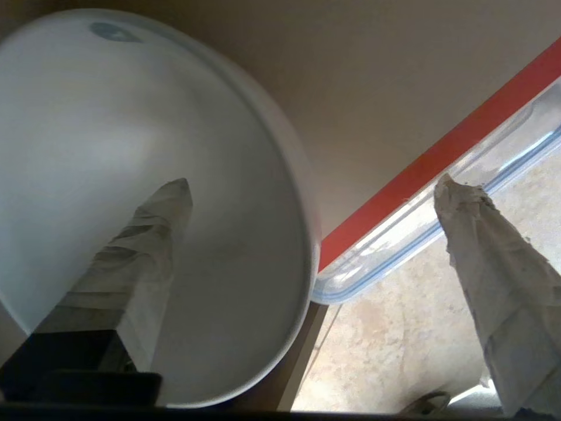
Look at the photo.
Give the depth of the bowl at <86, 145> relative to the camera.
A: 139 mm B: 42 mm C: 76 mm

A

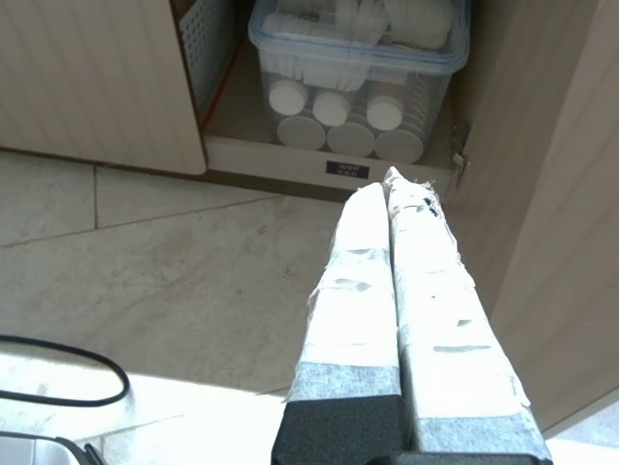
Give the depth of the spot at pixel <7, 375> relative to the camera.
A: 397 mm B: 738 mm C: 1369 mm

B

